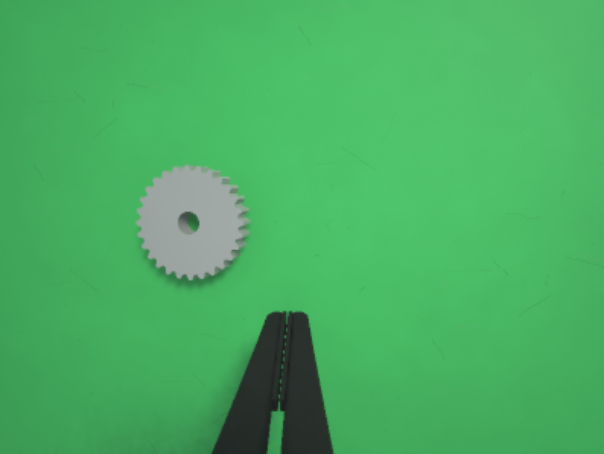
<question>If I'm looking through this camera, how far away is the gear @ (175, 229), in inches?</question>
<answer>7.2in</answer>
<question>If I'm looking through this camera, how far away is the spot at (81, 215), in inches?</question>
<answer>8.1in</answer>
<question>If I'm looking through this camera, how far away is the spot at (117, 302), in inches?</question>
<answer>8.1in</answer>
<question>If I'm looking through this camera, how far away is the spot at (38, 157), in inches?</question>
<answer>8.2in</answer>
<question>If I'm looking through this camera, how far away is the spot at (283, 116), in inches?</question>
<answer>6.9in</answer>
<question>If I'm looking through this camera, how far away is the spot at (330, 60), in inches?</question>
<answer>6.6in</answer>
